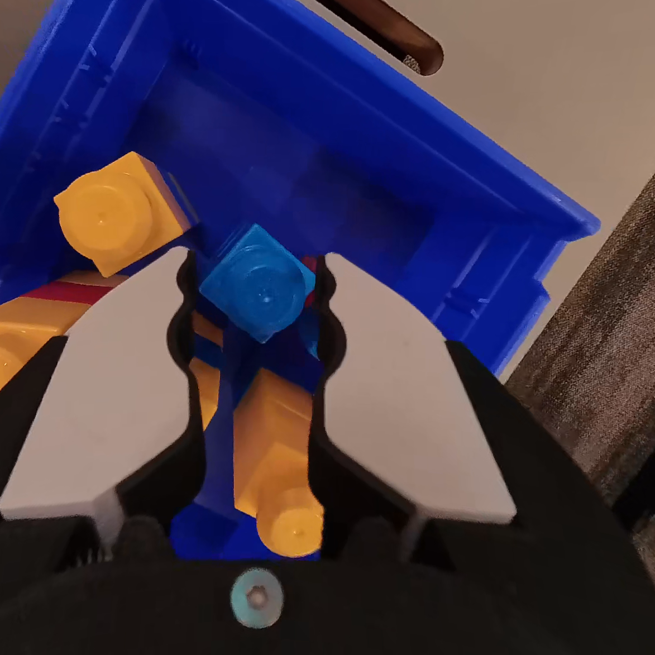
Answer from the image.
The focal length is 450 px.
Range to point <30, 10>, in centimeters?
20
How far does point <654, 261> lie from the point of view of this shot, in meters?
1.28
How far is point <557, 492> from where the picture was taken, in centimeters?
7
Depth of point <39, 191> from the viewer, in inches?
7
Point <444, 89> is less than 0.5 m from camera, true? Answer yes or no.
yes
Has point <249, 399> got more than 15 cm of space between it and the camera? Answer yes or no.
yes
